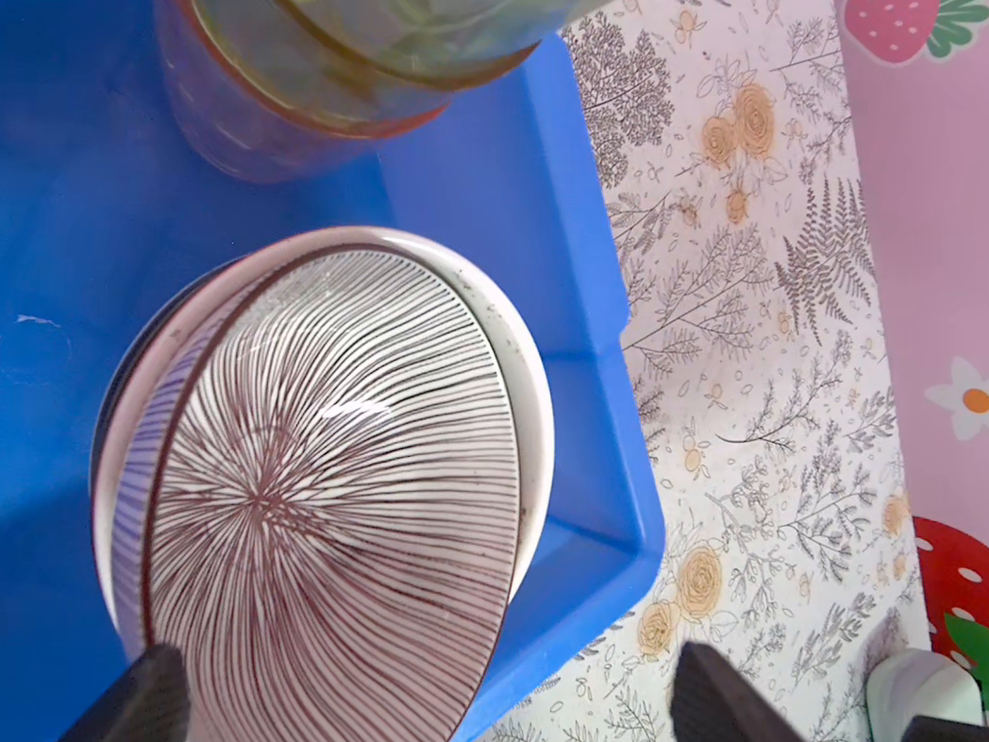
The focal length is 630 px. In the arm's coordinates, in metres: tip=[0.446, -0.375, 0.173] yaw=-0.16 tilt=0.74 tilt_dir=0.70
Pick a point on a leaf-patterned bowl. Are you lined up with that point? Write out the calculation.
Leaf-patterned bowl: at (318, 497)
Spot straight below the gripper: (273, 553)
Error right in the picture ≈ 0.011 m
Error up in the picture ≈ 0.011 m
Picture right, in the arm's axes = (cos(yaw), sin(yaw)) = (cos(-0.16), sin(-0.16)) = (0.987, -0.159)
Picture up, in the arm's axes = (-sin(yaw), cos(yaw)) = (0.159, 0.987)
Move = error right * picture right + error up * picture up = 0.011 * (0.987, -0.159) + 0.011 * (0.159, 0.987) = (0.013, 0.009) m
New position = tip + move = (0.446, -0.375) + (0.013, 0.009) = (0.459, -0.366) m
Length of the move = sqrt(0.013^2 + 0.009^2) = 0.016 m
Lined up (within 0.02 m)? 0.016 < 0.02, so yes
